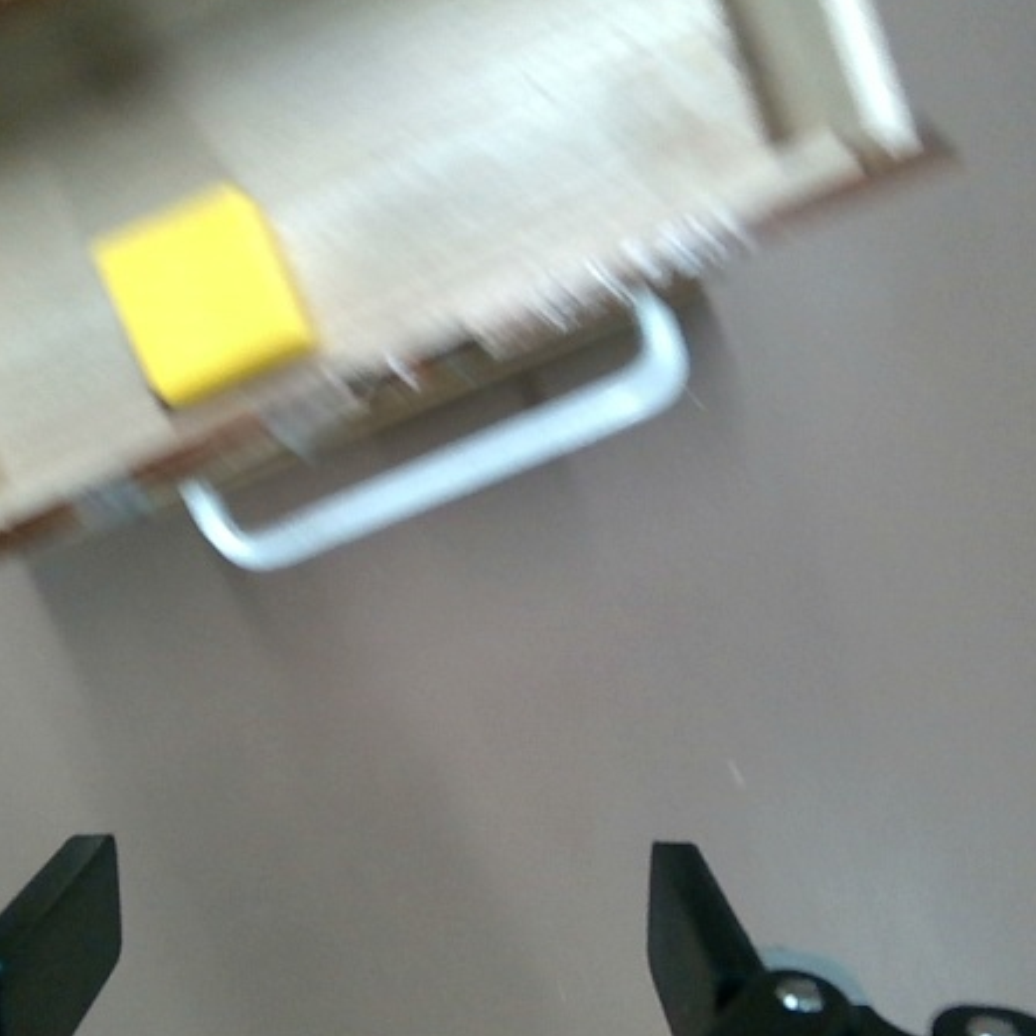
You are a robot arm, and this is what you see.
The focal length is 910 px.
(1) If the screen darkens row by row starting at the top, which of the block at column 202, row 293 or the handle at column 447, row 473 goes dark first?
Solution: the block
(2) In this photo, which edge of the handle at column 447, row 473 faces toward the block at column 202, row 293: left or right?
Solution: left
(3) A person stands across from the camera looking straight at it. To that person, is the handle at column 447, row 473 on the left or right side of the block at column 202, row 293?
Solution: left
